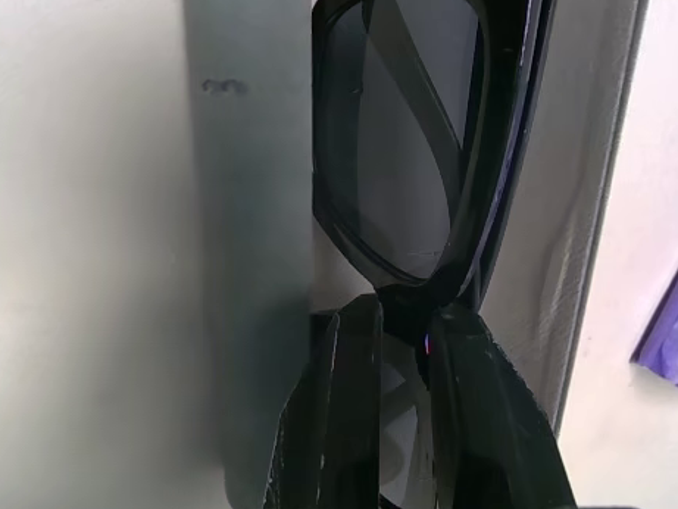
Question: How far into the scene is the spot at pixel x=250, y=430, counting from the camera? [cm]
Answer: 14.5 centimeters.

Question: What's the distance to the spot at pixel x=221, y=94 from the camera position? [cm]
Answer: 11.9 centimeters.

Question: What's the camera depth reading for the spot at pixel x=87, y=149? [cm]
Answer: 12.8 centimeters.

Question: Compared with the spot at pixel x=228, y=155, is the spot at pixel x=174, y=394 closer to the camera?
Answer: No.

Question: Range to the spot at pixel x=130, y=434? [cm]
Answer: 15.8 centimeters.

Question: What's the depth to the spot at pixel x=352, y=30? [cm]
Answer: 12.0 centimeters.

